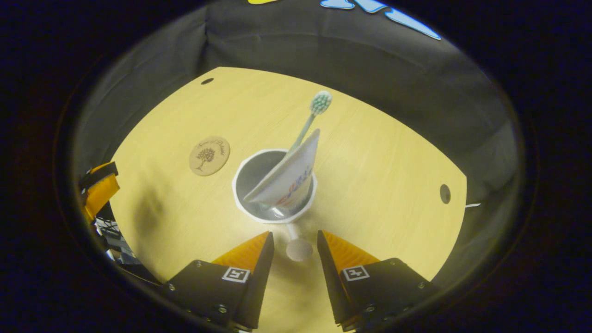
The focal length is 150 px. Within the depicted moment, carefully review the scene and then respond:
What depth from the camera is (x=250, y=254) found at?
0.10 m

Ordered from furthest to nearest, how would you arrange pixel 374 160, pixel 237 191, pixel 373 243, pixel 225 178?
pixel 374 160 > pixel 225 178 > pixel 373 243 > pixel 237 191

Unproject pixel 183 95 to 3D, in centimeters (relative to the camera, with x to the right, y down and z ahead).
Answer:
(-44.9, -33.7, 38.4)

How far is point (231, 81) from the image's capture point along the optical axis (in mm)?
409

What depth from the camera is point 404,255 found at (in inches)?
6.95

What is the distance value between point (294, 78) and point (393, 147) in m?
0.40

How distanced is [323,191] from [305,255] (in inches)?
5.82

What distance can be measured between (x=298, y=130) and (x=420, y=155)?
1.056 ft

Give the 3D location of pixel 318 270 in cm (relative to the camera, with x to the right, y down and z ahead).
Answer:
(3.3, 17.6, 17.8)

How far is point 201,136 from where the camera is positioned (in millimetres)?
287

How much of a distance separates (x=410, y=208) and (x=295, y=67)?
0.60m

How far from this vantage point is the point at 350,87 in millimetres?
383

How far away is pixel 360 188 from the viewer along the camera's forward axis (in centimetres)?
24.5

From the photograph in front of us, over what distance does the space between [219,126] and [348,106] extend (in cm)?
33.6

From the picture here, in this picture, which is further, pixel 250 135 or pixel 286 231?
pixel 250 135

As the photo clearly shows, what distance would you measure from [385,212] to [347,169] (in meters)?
0.12

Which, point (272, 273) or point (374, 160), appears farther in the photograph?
point (374, 160)

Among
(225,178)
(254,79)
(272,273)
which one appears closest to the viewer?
(272,273)

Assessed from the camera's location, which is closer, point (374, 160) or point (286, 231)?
point (286, 231)

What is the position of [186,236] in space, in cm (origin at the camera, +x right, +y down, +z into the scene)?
(-20.2, 13.7, 18.9)

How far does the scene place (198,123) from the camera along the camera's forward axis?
307mm

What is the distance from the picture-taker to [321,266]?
0.18 metres

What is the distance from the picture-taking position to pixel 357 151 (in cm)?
28.3
